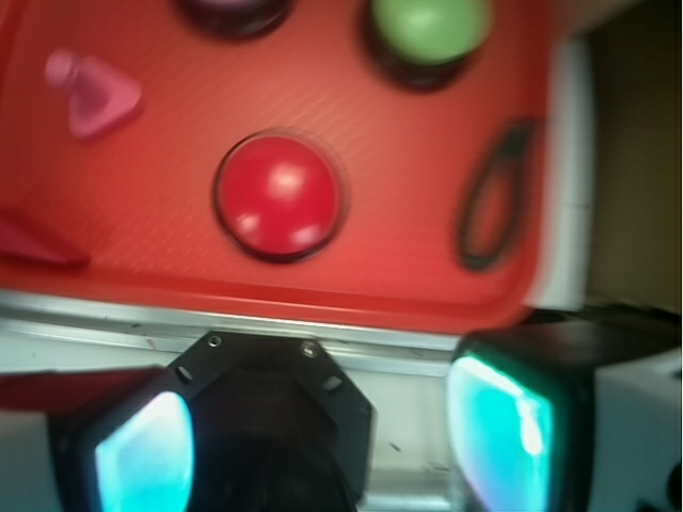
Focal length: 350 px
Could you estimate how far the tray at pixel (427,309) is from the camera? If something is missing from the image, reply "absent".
24.5 cm
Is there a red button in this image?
Yes
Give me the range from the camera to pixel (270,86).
23.0 cm
